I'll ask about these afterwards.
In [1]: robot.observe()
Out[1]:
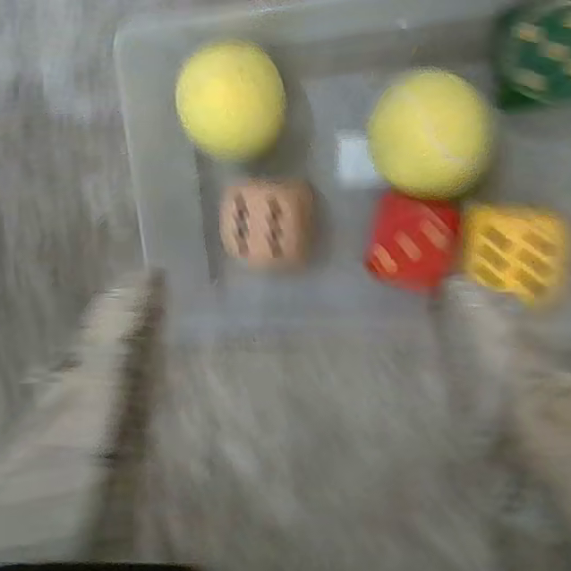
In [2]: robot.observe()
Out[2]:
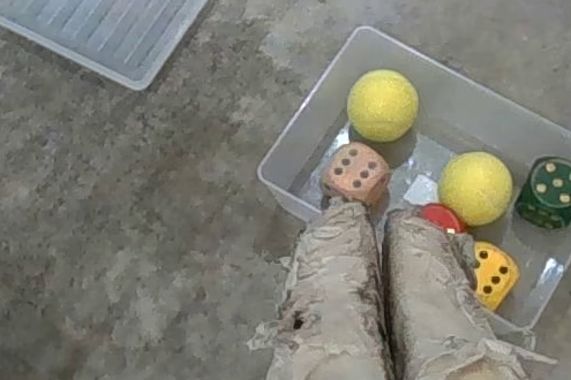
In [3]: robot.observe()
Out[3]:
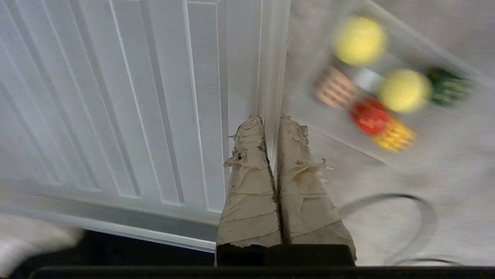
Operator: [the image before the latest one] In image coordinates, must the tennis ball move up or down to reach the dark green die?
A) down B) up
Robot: A
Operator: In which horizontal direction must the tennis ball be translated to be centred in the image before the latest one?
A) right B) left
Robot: B
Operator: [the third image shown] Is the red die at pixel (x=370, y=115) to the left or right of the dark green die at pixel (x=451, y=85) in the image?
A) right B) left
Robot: B
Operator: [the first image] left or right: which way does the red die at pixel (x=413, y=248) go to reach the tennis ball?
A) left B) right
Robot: A
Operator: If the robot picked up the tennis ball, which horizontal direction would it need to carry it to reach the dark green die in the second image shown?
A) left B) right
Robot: B
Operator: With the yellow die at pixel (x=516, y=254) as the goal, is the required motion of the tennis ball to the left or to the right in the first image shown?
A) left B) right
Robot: B
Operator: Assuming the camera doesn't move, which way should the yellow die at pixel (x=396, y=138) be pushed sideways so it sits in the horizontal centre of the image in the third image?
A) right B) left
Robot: B
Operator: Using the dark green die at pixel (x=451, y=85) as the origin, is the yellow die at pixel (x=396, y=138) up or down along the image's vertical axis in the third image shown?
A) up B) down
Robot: B
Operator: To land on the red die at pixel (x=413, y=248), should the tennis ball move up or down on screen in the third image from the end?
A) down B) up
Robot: A
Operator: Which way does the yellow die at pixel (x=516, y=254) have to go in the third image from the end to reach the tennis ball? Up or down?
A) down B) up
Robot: B
